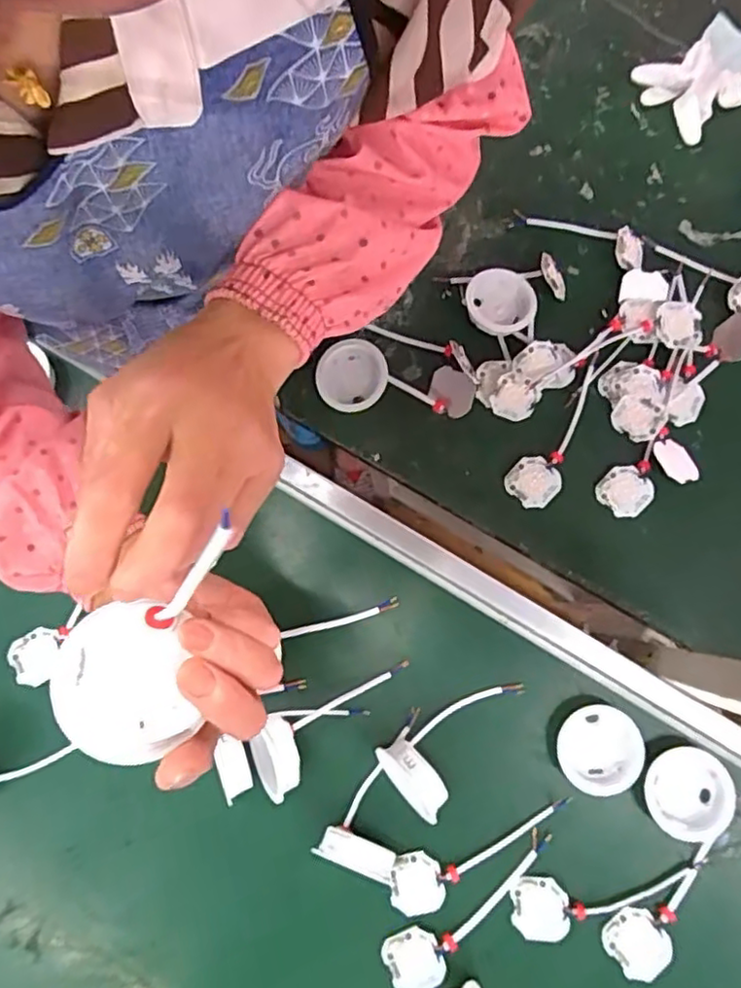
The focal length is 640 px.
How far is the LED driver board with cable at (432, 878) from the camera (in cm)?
56.0
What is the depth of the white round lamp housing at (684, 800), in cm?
56.3
